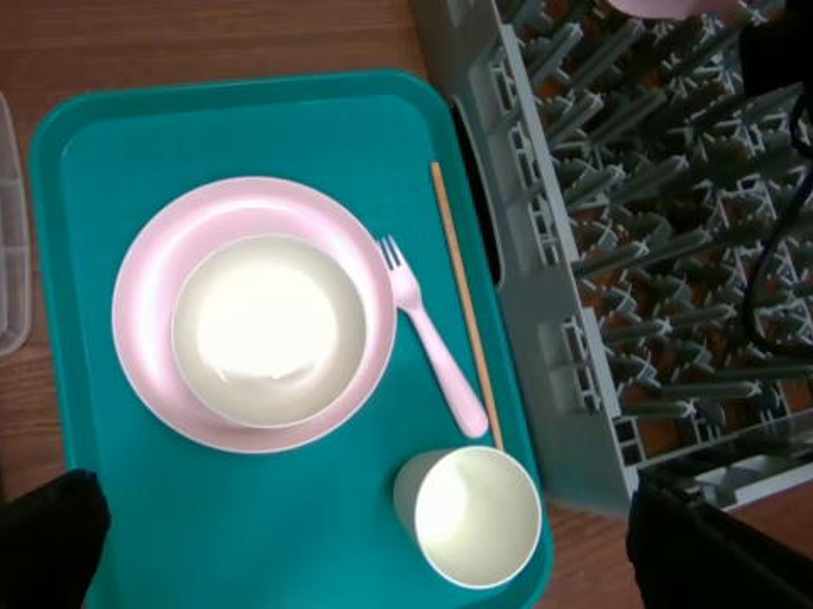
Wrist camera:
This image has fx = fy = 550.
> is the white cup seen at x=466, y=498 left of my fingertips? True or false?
False
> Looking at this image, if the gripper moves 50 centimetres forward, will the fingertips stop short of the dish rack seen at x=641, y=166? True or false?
False
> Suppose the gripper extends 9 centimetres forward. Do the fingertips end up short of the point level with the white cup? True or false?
True
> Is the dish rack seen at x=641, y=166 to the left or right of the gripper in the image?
Right
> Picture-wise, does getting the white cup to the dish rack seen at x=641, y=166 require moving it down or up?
Up
